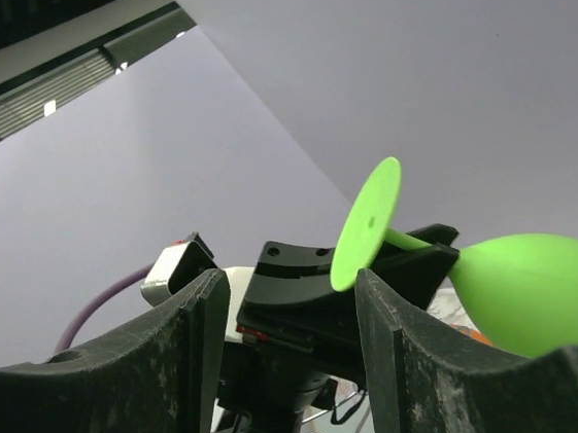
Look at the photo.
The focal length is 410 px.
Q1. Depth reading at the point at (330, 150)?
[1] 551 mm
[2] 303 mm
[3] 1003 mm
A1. 3

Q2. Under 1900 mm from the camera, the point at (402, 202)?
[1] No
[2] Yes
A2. 2

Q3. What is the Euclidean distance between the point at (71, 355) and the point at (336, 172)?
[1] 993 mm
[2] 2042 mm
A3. 1

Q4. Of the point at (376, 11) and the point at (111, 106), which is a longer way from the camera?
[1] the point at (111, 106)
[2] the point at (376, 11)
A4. 1

